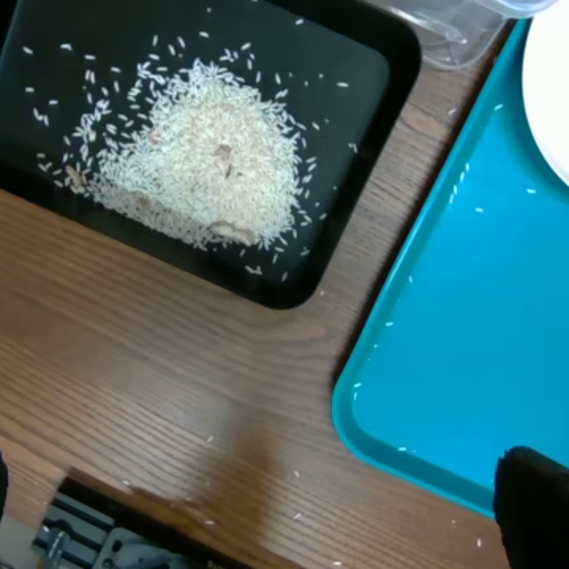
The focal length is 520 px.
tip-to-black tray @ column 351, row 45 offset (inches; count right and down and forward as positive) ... (2.5, -2.6, 11.4)
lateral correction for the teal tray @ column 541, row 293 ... right
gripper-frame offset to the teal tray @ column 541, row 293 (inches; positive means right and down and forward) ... (7.7, 3.4, 9.5)
